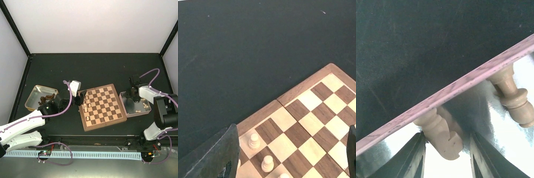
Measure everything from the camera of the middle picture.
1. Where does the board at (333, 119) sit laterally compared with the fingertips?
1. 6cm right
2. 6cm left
1.
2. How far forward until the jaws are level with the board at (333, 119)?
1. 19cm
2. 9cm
1.
